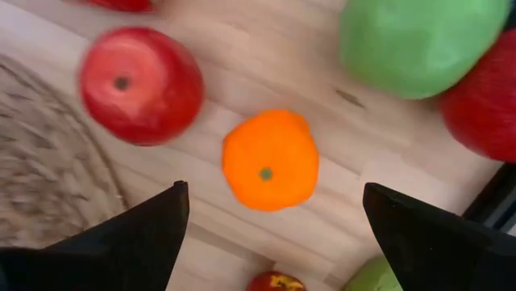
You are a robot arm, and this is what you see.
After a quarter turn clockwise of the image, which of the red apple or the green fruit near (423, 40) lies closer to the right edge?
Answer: the green fruit
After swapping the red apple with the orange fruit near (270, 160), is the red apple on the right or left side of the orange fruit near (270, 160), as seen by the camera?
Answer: right
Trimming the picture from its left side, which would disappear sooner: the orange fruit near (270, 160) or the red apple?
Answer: the red apple
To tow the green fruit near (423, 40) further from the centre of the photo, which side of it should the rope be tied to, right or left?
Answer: right
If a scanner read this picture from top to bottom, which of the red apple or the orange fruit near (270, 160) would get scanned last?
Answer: the orange fruit
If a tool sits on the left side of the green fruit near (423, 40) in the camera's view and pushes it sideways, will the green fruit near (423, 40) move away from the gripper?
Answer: yes
